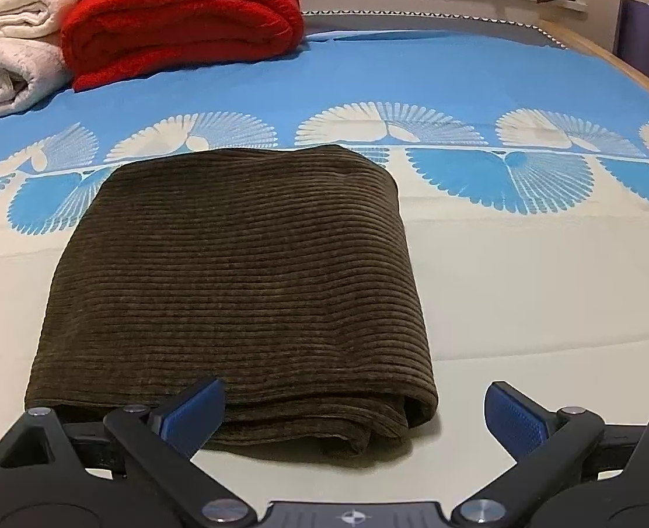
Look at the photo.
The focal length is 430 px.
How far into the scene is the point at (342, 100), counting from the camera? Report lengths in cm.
69.7 cm

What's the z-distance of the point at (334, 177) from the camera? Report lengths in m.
0.372 m

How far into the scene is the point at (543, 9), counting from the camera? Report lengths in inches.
46.3 in

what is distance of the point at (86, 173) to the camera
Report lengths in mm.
578 mm

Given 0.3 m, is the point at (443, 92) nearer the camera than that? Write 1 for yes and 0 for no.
0

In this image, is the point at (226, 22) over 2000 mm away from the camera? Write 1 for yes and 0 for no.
0

